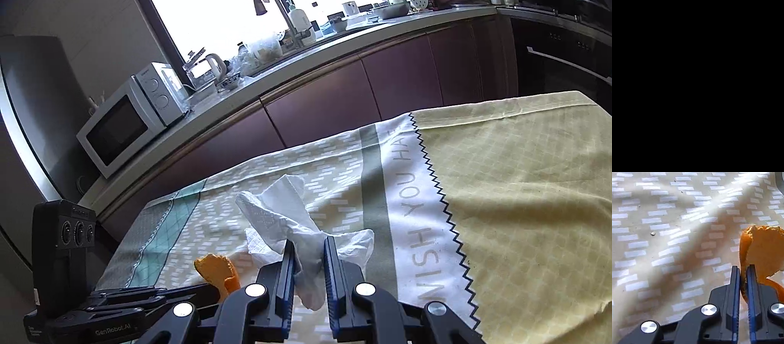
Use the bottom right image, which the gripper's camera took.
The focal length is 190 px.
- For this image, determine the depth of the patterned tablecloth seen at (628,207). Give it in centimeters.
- It's roughly 15.5 centimeters from the lens.
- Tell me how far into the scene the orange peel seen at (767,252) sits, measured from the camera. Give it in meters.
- About 0.120 meters from the camera.
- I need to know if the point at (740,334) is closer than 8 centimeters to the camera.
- No.
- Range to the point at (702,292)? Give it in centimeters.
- It's roughly 14.1 centimeters from the lens.
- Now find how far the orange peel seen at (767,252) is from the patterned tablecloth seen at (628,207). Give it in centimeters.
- ~11.6 centimeters
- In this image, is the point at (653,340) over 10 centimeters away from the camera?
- No.
